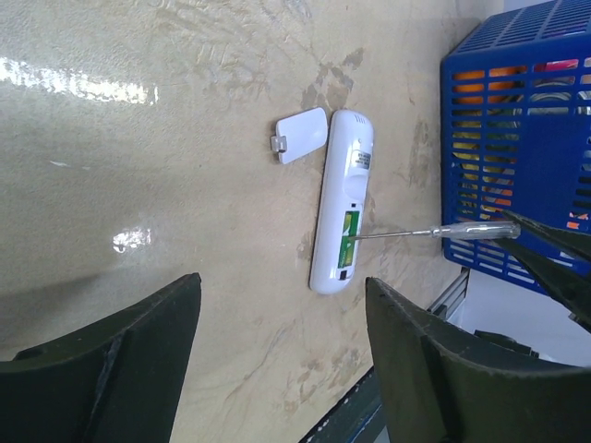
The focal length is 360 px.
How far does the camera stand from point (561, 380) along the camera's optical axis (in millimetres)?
42

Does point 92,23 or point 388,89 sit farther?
point 388,89

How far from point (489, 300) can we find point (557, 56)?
57.9 centimetres

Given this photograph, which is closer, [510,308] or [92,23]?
[92,23]

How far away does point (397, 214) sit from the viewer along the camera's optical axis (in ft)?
1.355

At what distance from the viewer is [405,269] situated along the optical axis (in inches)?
18.67

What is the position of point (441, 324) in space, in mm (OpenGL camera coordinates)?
(37, -26, -95)

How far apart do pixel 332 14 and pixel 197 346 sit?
23.3 centimetres

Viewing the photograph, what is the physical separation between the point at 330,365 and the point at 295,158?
212 mm

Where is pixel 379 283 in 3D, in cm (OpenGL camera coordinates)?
(2.9, -2.2, -13.3)

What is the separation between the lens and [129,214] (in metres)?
0.156

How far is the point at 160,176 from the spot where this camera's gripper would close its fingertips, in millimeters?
75

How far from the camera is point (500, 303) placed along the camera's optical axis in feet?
2.579

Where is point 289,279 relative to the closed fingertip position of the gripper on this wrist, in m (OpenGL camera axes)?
(-0.001, -0.015, -0.115)

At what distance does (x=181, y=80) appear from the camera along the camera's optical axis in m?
0.164

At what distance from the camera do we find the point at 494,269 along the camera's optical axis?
55.6 cm

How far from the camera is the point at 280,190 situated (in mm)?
236

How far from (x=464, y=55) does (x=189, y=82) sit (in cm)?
37.1

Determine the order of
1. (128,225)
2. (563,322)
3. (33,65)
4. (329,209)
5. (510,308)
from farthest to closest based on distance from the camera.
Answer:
(510,308), (563,322), (329,209), (128,225), (33,65)

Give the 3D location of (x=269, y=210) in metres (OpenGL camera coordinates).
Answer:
(-0.021, 0.009, -0.231)

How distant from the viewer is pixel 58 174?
13.1 cm

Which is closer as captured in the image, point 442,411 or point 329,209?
point 442,411

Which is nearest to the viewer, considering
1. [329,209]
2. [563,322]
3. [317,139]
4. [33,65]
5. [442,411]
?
[442,411]

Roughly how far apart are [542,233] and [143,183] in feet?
0.891

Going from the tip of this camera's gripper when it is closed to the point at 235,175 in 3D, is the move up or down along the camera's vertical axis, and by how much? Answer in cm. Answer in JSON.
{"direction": "up", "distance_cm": 5.2}

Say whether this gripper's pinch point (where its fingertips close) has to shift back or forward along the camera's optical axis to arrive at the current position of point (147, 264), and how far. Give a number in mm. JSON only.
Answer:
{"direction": "forward", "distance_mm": 19}

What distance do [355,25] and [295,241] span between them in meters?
0.171
